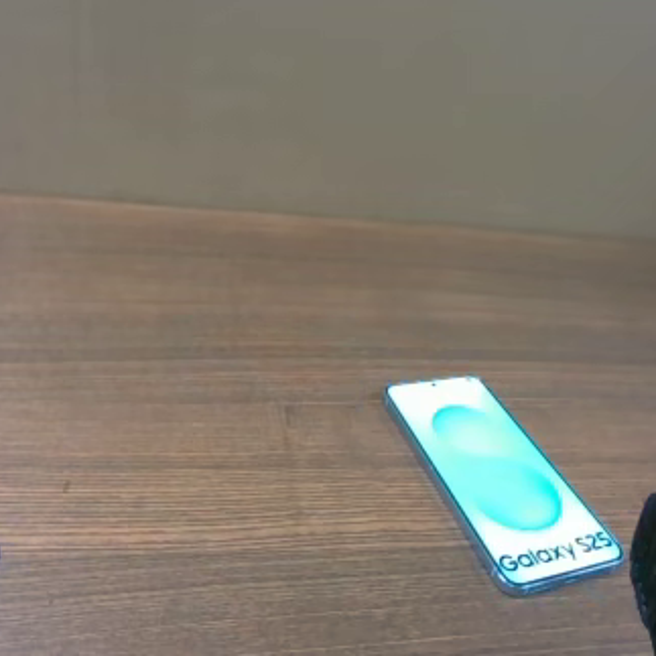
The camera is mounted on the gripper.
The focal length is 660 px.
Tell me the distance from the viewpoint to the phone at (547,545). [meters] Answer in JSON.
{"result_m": 0.316}
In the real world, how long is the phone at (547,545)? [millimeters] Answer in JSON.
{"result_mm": 142}
